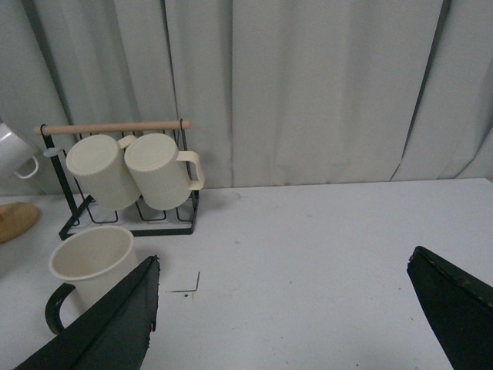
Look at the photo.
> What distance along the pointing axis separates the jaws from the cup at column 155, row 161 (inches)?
12.0 inches
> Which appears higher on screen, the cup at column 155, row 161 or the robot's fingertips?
the cup at column 155, row 161
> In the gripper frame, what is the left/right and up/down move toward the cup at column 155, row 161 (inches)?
5.3 inches to the left, 4.3 inches down
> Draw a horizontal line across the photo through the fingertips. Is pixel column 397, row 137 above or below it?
above
